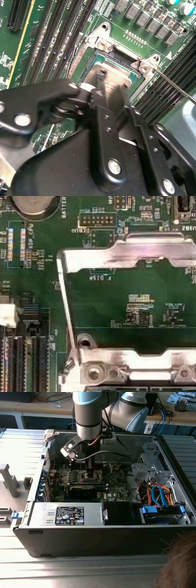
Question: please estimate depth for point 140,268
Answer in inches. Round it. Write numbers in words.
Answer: Seven inches.

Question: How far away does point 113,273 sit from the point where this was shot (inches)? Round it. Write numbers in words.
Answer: Seven inches.

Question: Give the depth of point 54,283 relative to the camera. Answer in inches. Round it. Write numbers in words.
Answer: Seven inches.

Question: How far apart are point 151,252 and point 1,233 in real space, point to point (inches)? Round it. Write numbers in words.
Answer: Three inches.

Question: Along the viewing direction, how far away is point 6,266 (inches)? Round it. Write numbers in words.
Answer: Seven inches.

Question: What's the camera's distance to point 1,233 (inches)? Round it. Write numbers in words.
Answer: Seven inches.

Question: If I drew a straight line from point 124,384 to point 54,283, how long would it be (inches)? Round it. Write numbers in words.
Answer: Two inches.

